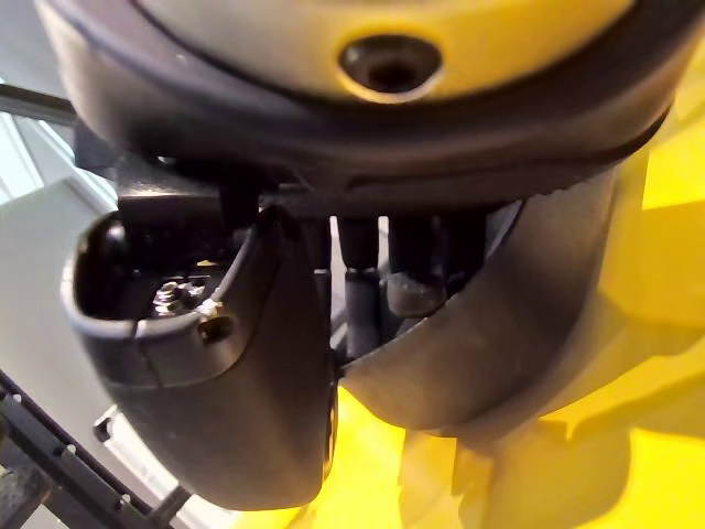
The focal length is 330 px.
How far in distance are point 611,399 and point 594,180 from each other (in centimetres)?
6.6

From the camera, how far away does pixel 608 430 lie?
0.10 meters

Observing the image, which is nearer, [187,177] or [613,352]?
[187,177]

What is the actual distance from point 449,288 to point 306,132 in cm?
5.8

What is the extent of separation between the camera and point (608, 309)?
115 millimetres

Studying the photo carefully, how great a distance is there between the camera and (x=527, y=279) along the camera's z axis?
3.41 inches

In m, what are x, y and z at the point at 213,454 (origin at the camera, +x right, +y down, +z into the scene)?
(-0.028, 0.035, 0.063)

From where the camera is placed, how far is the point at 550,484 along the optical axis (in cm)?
9.9

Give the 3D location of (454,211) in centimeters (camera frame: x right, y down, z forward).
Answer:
(2.0, -1.2, 7.0)

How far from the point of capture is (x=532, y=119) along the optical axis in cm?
5.1

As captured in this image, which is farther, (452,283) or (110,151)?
(452,283)

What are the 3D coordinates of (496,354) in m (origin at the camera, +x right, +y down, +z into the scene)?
(0.039, 0.024, 0.095)

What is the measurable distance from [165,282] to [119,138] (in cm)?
2.8

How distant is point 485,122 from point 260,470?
77 millimetres

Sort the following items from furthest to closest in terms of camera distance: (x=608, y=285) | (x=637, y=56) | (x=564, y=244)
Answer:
(x=608, y=285) → (x=564, y=244) → (x=637, y=56)

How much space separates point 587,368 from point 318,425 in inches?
3.52

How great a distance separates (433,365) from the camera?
0.308 ft

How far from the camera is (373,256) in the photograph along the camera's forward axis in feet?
0.42

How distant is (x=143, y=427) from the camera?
0.06m

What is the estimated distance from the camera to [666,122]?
135mm

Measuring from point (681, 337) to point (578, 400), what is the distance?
0.03 m

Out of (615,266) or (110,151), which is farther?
(615,266)

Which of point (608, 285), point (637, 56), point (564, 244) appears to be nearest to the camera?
point (637, 56)
